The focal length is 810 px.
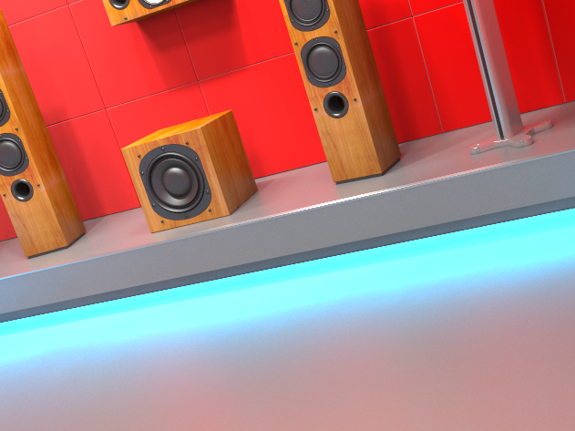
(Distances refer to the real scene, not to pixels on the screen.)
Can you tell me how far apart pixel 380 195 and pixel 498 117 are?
20.7 inches

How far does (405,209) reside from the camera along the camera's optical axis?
8.99ft

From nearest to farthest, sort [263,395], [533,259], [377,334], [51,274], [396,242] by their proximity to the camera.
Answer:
[263,395] < [377,334] < [533,259] < [396,242] < [51,274]

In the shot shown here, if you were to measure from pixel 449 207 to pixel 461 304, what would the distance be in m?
0.51

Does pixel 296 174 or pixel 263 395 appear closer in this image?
pixel 263 395

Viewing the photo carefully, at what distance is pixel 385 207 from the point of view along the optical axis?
2.76 meters

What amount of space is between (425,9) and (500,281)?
1389 mm

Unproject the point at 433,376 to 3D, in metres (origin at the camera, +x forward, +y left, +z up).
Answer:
(1.92, -0.35, -0.38)

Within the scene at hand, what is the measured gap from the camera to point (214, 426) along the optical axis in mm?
2014

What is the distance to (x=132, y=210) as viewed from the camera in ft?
12.9

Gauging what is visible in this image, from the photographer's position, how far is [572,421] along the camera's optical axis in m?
1.57

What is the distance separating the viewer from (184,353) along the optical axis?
2.57m

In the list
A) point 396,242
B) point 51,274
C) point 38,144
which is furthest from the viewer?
point 38,144

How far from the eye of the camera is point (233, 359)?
2.40 m

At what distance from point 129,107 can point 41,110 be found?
18.9 inches

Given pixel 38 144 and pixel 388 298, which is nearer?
pixel 388 298

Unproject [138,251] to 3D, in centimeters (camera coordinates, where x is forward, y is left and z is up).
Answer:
(310, 57, -14)

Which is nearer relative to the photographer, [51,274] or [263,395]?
[263,395]

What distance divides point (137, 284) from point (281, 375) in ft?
3.70

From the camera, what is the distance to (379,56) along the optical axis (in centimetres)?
340

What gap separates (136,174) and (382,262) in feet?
3.45

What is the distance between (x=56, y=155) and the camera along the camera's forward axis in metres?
3.62

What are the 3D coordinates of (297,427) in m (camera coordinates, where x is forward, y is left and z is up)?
(1.88, -0.02, -0.50)
